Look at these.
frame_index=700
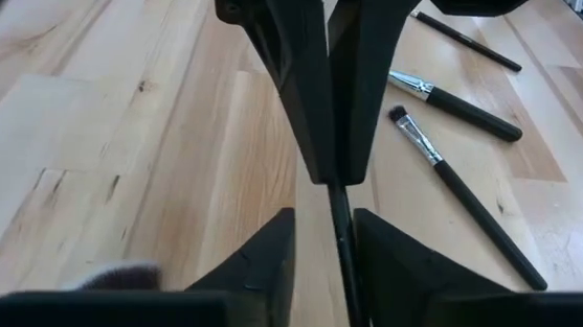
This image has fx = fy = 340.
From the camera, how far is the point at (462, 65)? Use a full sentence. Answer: The z-distance from the camera to the point at (462, 65) is 28.4 centimetres.
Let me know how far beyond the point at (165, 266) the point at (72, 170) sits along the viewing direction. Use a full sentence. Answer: Subtracting the depth of the point at (165, 266) from that of the point at (72, 170) gives 2.5 centimetres.
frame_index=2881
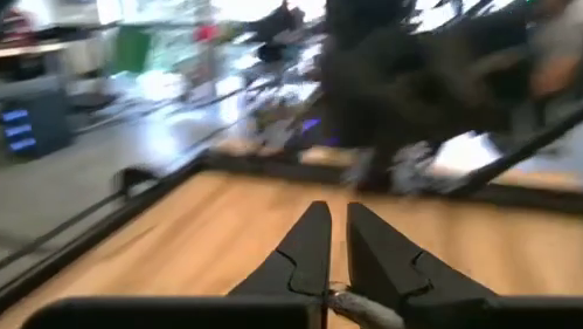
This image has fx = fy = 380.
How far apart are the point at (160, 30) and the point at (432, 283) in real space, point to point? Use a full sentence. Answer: Taking depth into account, the point at (160, 30) and the point at (432, 283) are 454.5 centimetres apart.
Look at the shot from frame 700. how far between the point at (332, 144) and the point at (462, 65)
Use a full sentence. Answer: The distance of the point at (332, 144) from the point at (462, 65) is about 24.1 centimetres.
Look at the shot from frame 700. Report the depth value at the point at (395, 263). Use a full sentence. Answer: From where the picture was taken, the point at (395, 263) is about 7.1 centimetres away.
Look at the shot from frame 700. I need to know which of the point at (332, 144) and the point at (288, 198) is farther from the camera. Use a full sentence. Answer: Of the point at (332, 144) and the point at (288, 198), the more distant from the viewpoint is the point at (288, 198).
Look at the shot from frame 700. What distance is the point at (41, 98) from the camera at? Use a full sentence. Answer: By my estimate, the point at (41, 98) is 20.4 centimetres from the camera.
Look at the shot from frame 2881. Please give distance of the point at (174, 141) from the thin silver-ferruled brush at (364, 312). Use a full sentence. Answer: The Euclidean distance from the point at (174, 141) to the thin silver-ferruled brush at (364, 312) measures 356.7 centimetres.
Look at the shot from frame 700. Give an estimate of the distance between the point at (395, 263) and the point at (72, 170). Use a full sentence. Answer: The point at (395, 263) and the point at (72, 170) sit about 17.2 centimetres from each other.
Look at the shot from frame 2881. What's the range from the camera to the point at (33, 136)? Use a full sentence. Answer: Along the camera's viewing axis, the point at (33, 136) is 313.0 centimetres out.
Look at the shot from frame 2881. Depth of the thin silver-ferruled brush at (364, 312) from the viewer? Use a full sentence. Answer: The depth of the thin silver-ferruled brush at (364, 312) is 8.1 centimetres.
